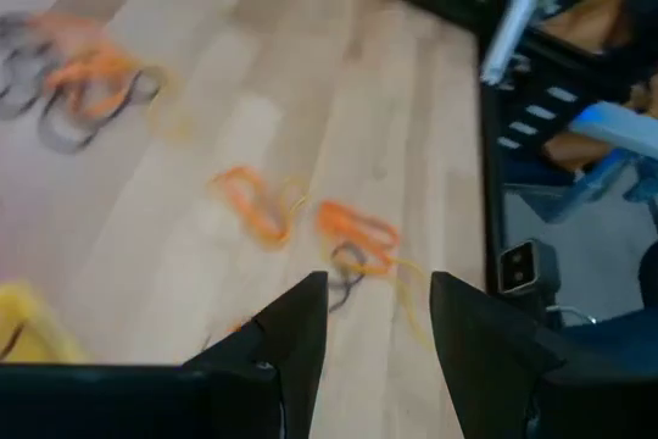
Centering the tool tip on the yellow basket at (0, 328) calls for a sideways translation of 189mm to the left.
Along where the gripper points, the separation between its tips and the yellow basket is 81mm.
